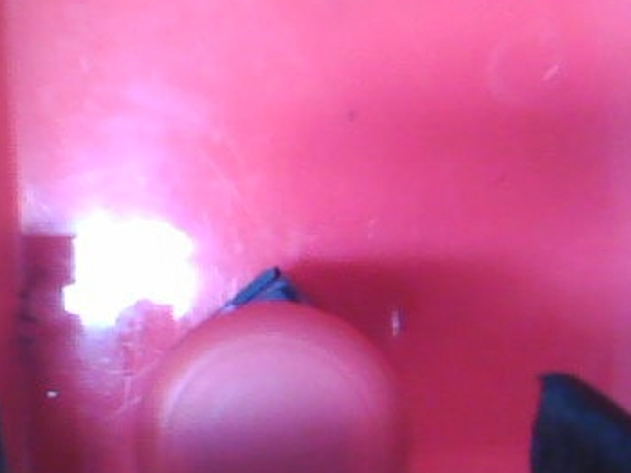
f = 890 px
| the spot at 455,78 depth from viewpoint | 200 millimeters |
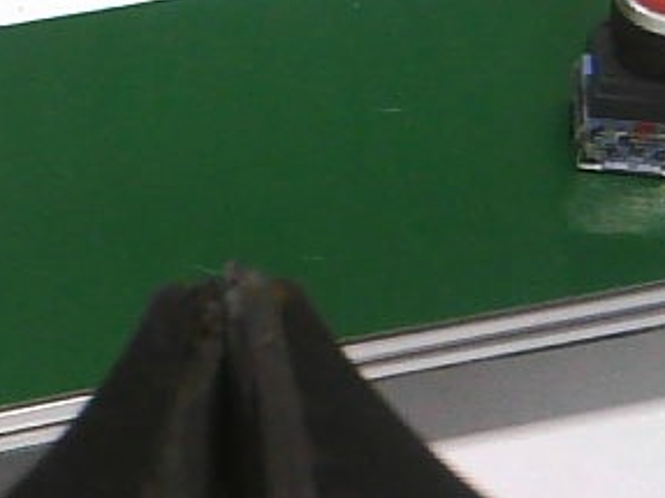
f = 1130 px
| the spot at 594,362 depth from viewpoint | 394 millimeters |
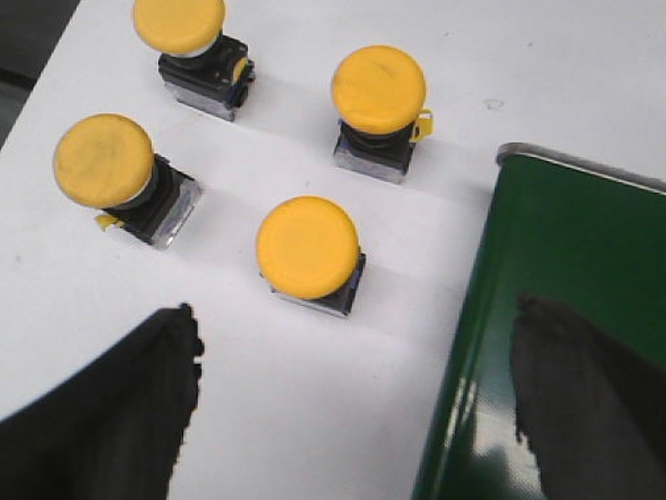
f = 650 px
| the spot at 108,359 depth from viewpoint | 95 millimeters |
